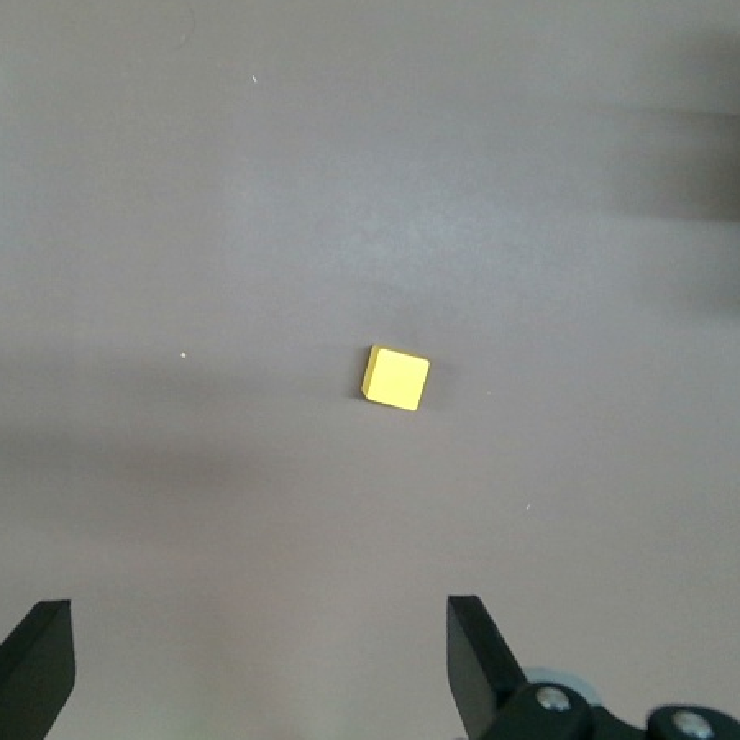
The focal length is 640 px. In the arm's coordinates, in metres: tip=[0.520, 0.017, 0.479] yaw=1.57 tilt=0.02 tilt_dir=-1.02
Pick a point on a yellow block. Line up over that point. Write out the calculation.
Yellow block: at (394, 376)
Where the gripper would land: (295, 377)
Error right in the picture ≈ 0.093 m
Error up in the picture ≈ 0.005 m
Picture right, in the arm's axes = (cos(yaw), sin(yaw)) = (cos(1.57), sin(1.57)) = (0.001, 1.000)
Picture up, in the arm's axes = (-sin(yaw), cos(yaw)) = (-1.000, 0.001)
Move = error right * picture right + error up * picture up = 0.093 * (0.001, 1.000) + 0.005 * (-1.000, 0.001) = (-0.005, 0.093) m
Target = tip + move = (0.520, 0.017) + (-0.005, 0.093) = (0.515, 0.110) m
Length of the move = sqrt((-0.005)^2 + 0.093^2) = 0.093 m
Lined up before the move (within 0.02 m)? 0.093 >= 0.02, so no
